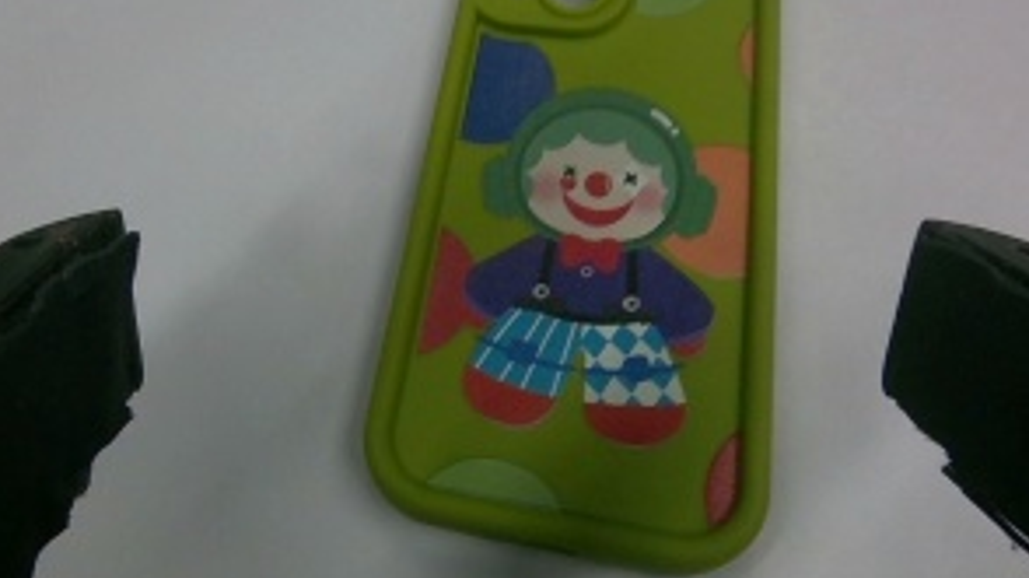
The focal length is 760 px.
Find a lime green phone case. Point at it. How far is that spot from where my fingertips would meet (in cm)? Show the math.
Where the fingertips would meet: at (505, 264), depth ≈ 11.4 cm
Lime green phone case: at (568, 436), depth ≈ 14.3 cm
Ahead = object depth - fingertip depth = 14.3 - 11.4 = 2.9 cm
Right of the fingertips ≈ 1.4 cm
Down from the fingertips ≈ 3.4 cm
Total distance = √(ahead² + right² + down²) = √(2.9² + 1.4² + 3.4²) = 4.7 cm
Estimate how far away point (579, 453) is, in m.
0.142
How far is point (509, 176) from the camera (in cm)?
16.6
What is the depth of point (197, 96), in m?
0.198
